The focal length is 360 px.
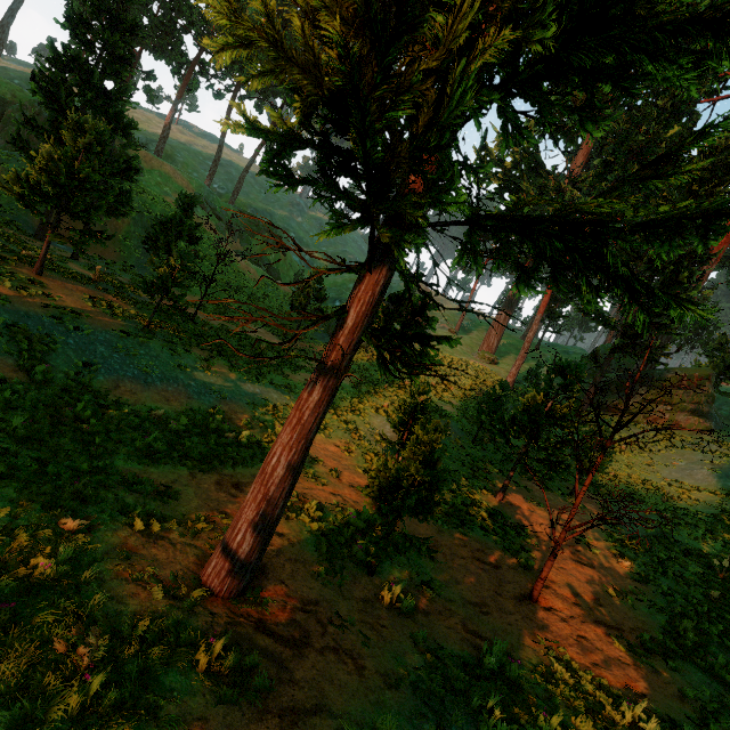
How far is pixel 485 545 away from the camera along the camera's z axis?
1087 centimetres

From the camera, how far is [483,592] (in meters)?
8.69

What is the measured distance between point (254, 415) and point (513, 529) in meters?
10.2

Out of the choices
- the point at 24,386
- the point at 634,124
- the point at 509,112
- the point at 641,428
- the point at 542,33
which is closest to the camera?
the point at 542,33

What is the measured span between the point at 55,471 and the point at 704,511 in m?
25.7

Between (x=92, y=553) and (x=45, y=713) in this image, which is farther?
(x=92, y=553)

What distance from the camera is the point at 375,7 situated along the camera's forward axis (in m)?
2.69

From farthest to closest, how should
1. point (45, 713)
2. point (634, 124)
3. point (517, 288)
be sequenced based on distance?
point (634, 124), point (517, 288), point (45, 713)

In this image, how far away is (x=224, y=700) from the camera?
12.9 ft

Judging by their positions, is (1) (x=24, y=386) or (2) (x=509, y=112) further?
(1) (x=24, y=386)

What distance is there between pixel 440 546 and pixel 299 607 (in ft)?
16.8

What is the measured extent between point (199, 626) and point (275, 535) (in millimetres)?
3109

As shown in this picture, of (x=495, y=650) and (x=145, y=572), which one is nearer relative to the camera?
(x=145, y=572)

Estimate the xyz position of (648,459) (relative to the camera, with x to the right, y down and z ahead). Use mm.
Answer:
(18941, 6288, 24391)

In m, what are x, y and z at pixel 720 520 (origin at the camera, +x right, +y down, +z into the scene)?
(16.03, 7.02, 16.47)

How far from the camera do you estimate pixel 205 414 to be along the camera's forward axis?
12.4 metres

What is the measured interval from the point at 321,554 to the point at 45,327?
11.2 metres

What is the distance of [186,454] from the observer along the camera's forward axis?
9688 millimetres

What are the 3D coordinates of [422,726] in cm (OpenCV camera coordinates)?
(74, 466, 471)

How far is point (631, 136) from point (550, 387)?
33.5 metres

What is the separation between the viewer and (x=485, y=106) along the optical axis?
14.8 ft

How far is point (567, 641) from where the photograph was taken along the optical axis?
7.98m

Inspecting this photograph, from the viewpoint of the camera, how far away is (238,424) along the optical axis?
42.7 ft
